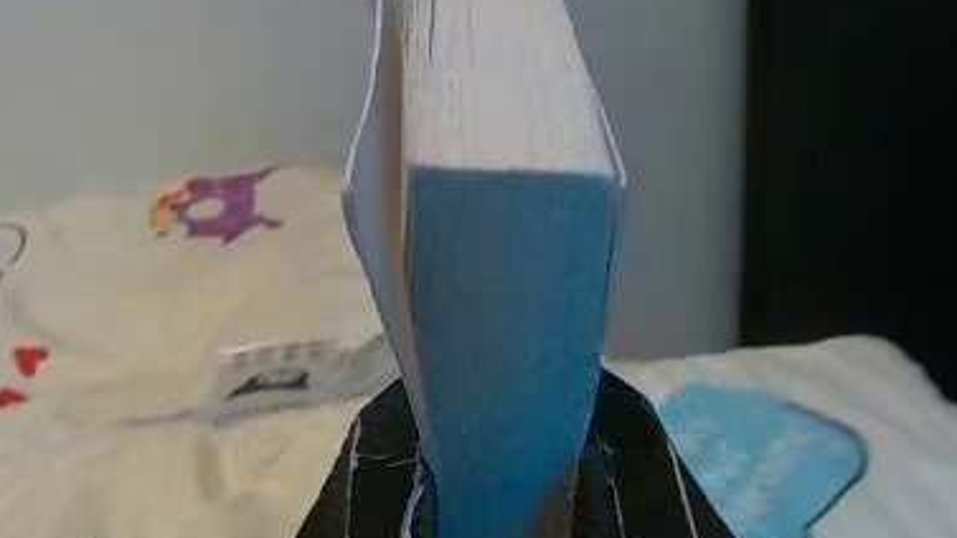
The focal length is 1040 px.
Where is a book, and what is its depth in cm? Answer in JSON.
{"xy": [483, 168], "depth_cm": 7.7}
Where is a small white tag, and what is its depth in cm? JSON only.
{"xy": [267, 376], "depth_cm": 48.7}
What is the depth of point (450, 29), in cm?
9.5
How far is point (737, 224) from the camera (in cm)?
111.7
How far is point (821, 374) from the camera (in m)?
0.399
